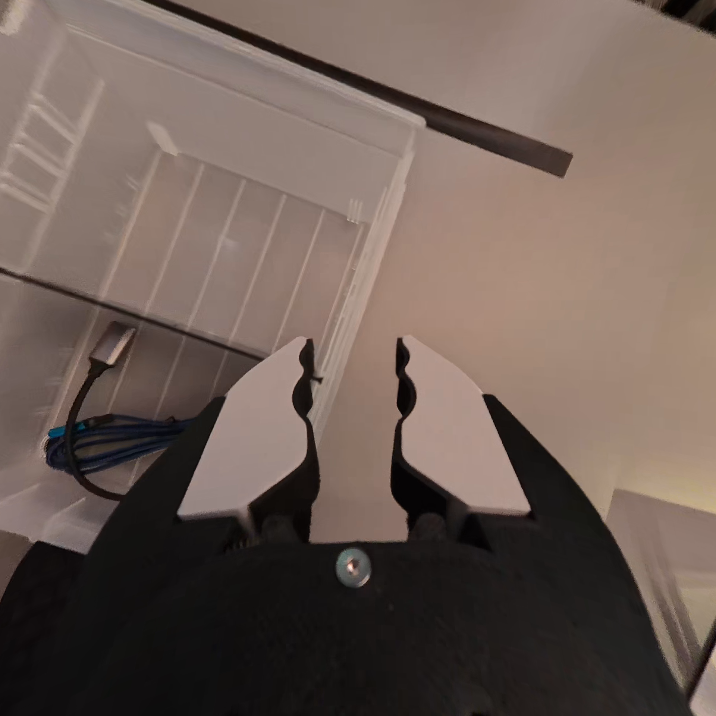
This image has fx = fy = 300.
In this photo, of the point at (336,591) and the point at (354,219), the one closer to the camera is the point at (336,591).
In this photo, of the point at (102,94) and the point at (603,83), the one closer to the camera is the point at (102,94).
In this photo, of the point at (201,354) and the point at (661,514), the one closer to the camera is the point at (201,354).
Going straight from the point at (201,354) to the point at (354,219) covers 16.6 cm.
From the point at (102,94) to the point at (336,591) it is 29.8 cm.
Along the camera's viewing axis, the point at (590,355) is 26.4 cm out.
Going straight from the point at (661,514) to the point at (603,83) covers 41.0 cm.
